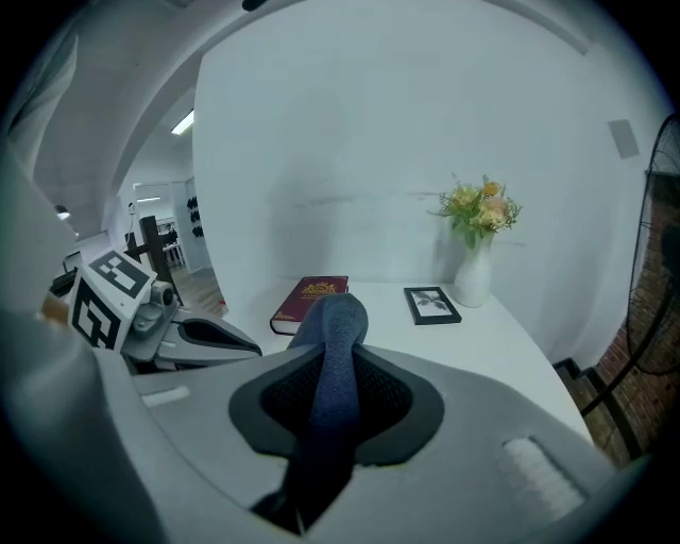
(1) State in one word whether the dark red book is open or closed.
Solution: Closed
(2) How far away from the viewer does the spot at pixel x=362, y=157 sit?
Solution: About 0.420 m from the camera.
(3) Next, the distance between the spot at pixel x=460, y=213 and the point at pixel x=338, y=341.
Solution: Roughly 0.373 m in a straight line.
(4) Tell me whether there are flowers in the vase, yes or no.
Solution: Yes, there are flowers.
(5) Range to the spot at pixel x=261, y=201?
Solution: Depth: 0.543 m.
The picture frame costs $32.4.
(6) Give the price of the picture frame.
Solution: $32.4
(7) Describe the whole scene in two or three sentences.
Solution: A grey gripper holds a dark blue fabric item over a white table against a white wall. On the table are a dark red book, a small black picture frame and a white vase of yellow and peach flowers. A black fan stands on the right, and a device with black-and-white square markers is on the left.
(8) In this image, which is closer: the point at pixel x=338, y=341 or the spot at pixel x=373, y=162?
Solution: Going with the point at pixel x=338, y=341.
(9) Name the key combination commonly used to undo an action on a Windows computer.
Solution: Ctrl+Z
